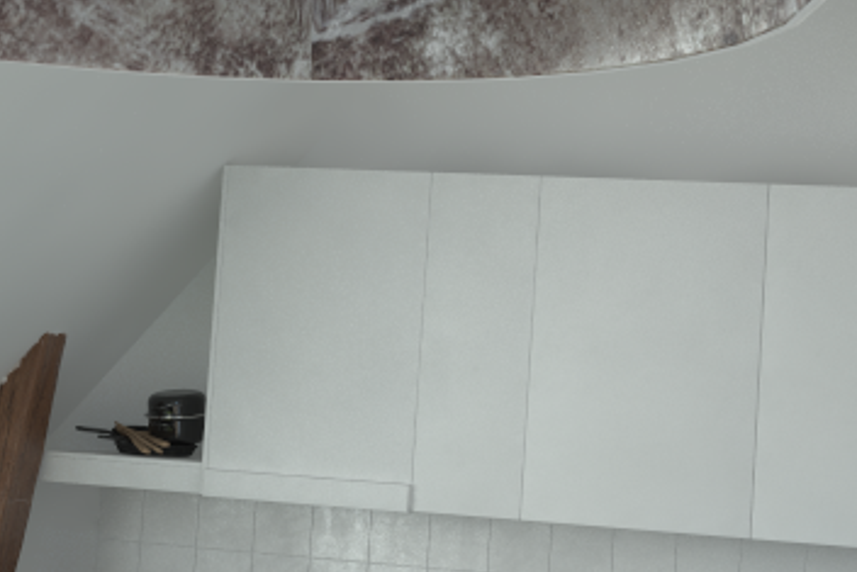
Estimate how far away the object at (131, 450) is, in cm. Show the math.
Opposite edges: (99, 438), (199, 456)
Physical span ≈ 29.2 cm
Span in the image = √((199 − 99)² + (456 − 438)²) = 102 px
Focal length ≈ 2160 px
Depth = focal length × physical span / span in the image = 2160 × 29.2 / 102 = 618.4 cm
